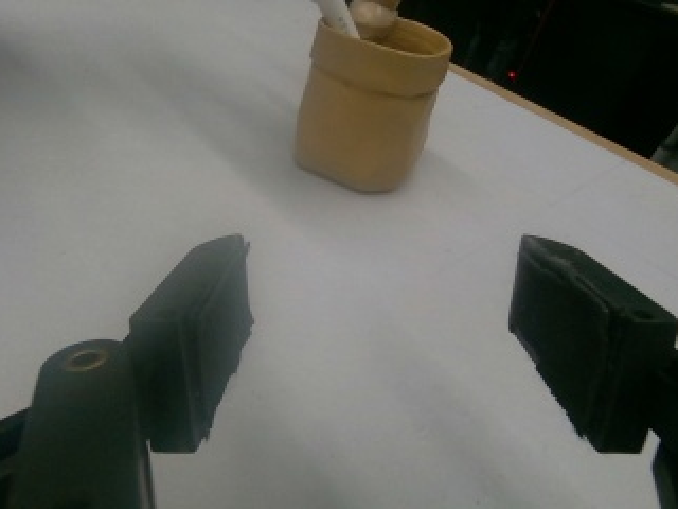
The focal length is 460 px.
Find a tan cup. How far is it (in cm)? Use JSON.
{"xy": [373, 79], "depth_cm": 21.2}
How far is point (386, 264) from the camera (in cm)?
21.2
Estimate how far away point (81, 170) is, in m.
0.217
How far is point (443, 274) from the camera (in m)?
0.216
